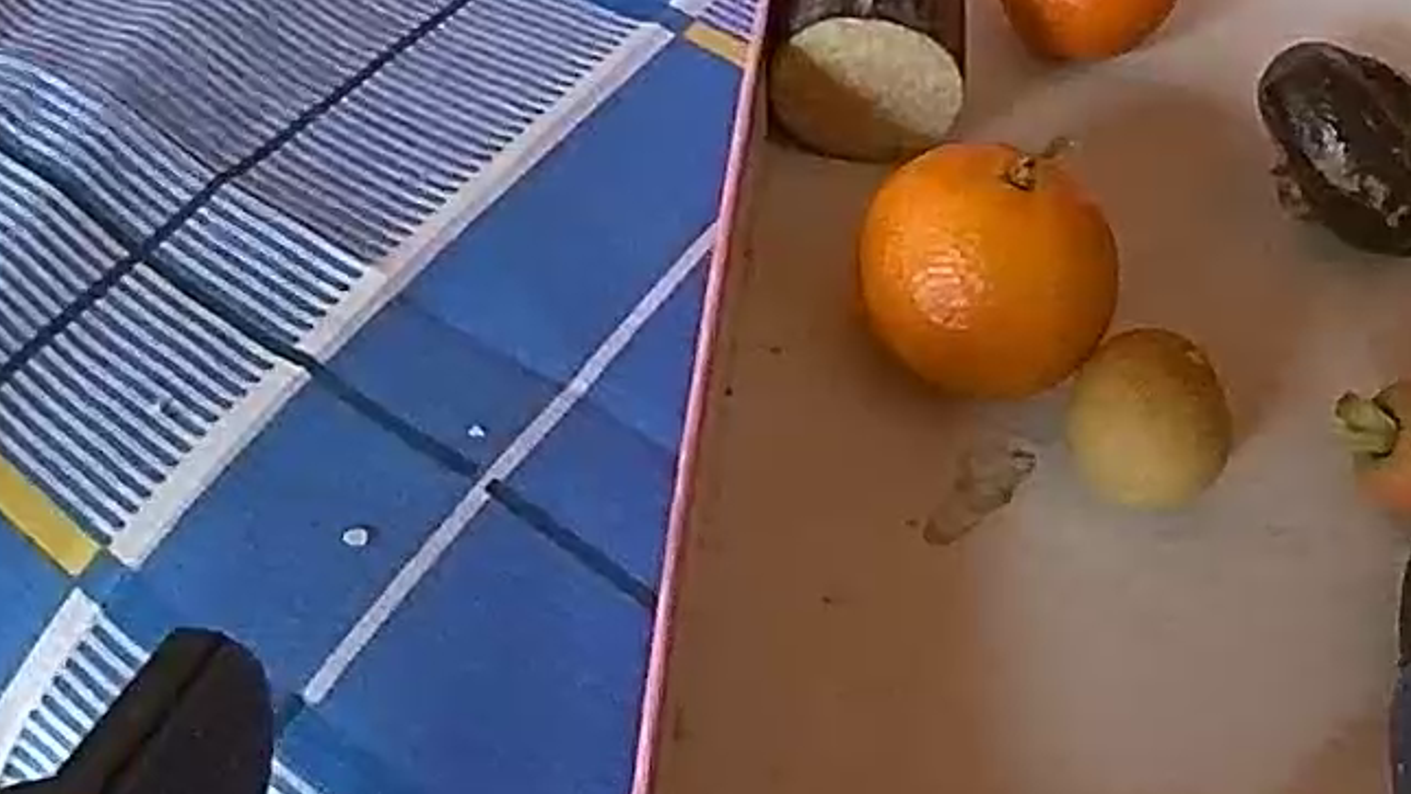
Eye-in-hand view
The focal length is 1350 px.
On screen, is the yellow-green fruit at (x=1147, y=412) positioned down or up compared with the pink tray at (x=941, y=786)? Answer: up
Is the width of the yellow-green fruit at (x=1147, y=412) small enough for fingers that open to 2 in? Return a boolean. Answer: true
which way should the pink tray at (x=941, y=786) move sideways to be horizontally centered in the image? one word please. Answer: left
Determine whether the yellow-green fruit at (x=1147, y=412) must move left or right to become horizontally centred in the image. Answer: left
